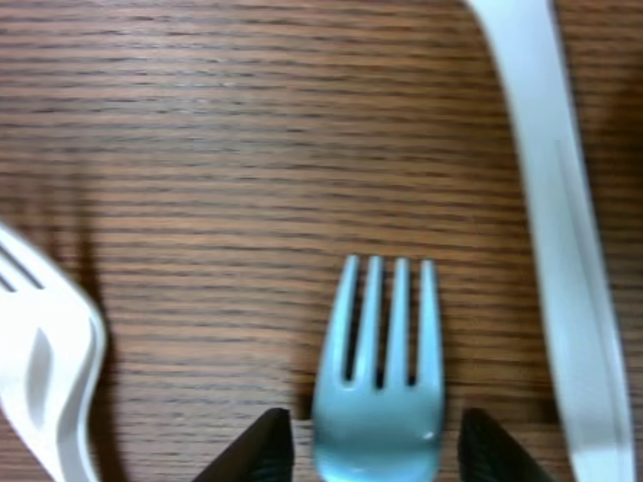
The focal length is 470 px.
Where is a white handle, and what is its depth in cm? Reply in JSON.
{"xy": [517, 21], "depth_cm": 7.6}
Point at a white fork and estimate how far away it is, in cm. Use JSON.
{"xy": [35, 315], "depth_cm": 9.5}
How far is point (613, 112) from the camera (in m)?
0.08
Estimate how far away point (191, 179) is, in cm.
9.0
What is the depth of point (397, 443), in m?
0.09
